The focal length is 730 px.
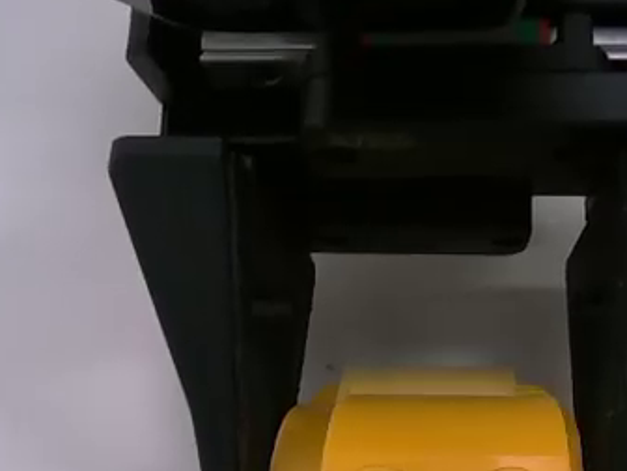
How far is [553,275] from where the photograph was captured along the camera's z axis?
185mm

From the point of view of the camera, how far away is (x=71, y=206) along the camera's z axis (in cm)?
23.1

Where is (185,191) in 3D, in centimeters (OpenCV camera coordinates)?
(-1.9, -0.6, 11.8)

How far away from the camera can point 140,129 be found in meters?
0.251

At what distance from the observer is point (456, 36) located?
4.35 inches

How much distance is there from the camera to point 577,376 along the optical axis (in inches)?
5.22

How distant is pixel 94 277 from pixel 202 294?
10.0cm

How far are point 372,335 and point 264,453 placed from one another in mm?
61

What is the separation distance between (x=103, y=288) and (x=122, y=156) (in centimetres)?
9.5

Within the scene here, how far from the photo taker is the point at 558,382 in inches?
6.46

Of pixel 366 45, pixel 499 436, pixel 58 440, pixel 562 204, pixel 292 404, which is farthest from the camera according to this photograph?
pixel 562 204

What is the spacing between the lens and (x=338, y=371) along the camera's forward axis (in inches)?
6.95

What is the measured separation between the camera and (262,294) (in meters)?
0.128

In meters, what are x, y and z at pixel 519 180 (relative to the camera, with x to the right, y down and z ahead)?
(0.036, -0.010, 0.124)

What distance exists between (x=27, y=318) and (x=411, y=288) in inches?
3.97

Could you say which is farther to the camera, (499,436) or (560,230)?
(560,230)

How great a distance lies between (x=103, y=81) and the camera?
27.2 centimetres

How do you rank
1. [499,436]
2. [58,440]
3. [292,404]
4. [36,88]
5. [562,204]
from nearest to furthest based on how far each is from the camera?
[499,436] < [292,404] < [58,440] < [562,204] < [36,88]

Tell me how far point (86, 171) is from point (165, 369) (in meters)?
0.082

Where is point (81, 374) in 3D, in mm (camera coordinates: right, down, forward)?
(-57, 35, 189)

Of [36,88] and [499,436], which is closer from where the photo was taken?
[499,436]

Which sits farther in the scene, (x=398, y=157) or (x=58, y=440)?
(x=58, y=440)

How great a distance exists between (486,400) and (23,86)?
0.743ft
